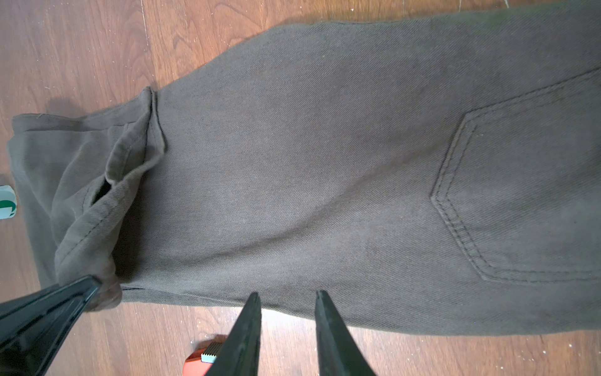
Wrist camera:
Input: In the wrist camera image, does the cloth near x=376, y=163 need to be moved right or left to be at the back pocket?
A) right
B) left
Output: A)
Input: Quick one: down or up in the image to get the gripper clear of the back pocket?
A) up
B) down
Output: B)
